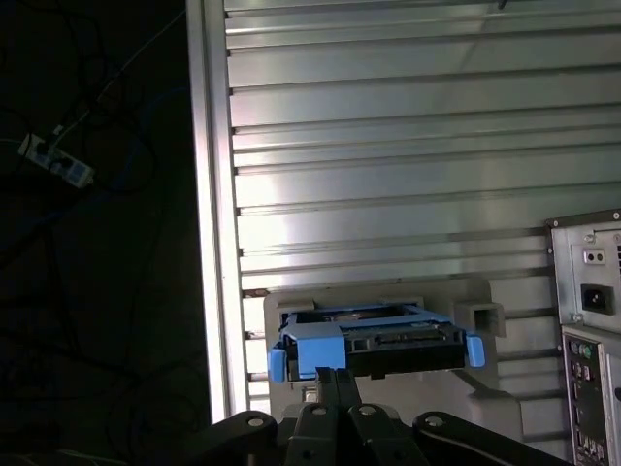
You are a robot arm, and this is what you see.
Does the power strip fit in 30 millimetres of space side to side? No.
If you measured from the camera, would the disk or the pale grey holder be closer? The disk.
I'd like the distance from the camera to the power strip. 1184 millimetres.
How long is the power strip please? 247 millimetres.
